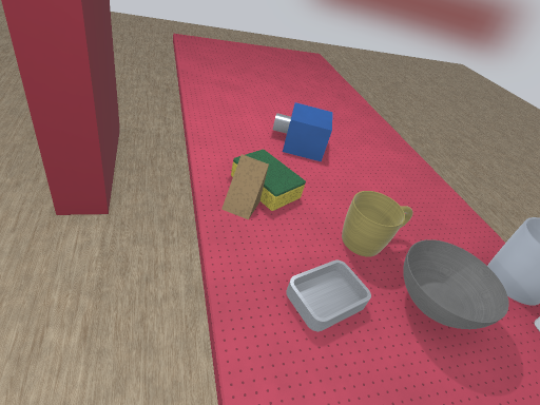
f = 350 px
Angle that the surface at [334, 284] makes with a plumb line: 90 degrees
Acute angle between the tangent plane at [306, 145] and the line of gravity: 0 degrees
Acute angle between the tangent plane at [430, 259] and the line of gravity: 32 degrees
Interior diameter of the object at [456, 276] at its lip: 0.118 metres
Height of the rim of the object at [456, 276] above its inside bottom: 0.046 metres
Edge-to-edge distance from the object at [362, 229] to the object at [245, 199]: 0.126 metres
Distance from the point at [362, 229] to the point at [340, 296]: 0.094 metres
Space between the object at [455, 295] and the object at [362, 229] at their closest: 0.027 metres
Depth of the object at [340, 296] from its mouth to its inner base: 0.016 metres
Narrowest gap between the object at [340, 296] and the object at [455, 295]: 0.045 metres
